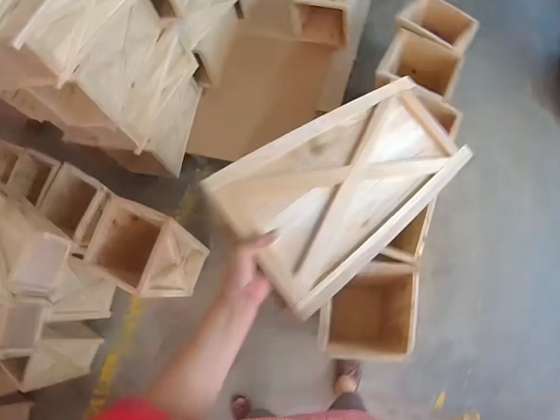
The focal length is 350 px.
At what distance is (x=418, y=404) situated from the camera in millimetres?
1086

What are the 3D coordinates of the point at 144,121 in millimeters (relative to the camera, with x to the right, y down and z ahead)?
(-451, -305, 1106)

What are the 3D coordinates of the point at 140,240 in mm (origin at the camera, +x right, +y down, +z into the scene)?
(-484, 103, 1162)

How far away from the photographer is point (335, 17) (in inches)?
56.34

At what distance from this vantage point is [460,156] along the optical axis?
0.602 m

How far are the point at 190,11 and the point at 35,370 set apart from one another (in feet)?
4.430

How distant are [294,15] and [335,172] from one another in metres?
1.154

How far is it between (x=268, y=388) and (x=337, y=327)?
1.164 feet

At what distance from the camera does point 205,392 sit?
0.399 m

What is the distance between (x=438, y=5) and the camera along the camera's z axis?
3.520 ft

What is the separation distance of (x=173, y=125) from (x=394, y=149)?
952 mm

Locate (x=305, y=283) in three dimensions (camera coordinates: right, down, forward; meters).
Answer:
(0.037, 0.105, 0.503)

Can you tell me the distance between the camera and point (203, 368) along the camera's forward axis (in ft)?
1.348

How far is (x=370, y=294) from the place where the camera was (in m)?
1.252

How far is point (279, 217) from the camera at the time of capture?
0.514 m

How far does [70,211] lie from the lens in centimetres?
104.0
